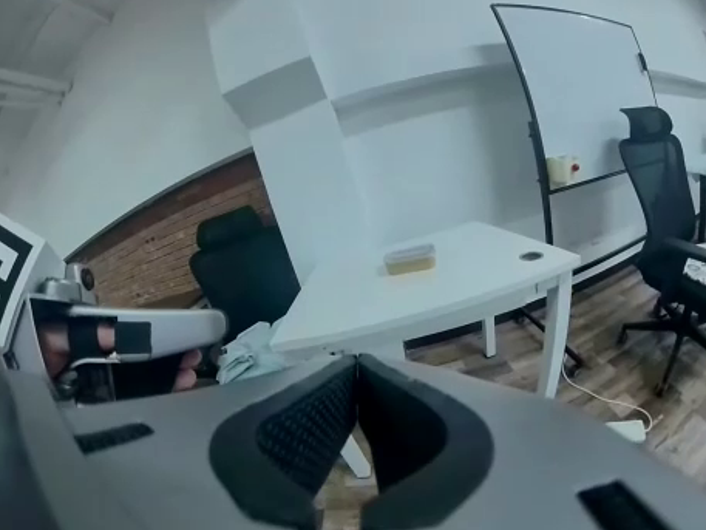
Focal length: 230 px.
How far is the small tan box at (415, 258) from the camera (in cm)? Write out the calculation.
Actual size ≈ 14.5 cm
Edges: (385, 264), (434, 255)
Size in the image = √((434 − 385)² + (264 − 255)²) = 50 px
Distance from the camera = focal length × actual size / size in the image = 230 × 14.5 / 50 = 66.7 cm
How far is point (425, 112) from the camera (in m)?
1.057
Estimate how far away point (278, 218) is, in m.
1.043
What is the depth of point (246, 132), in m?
1.010
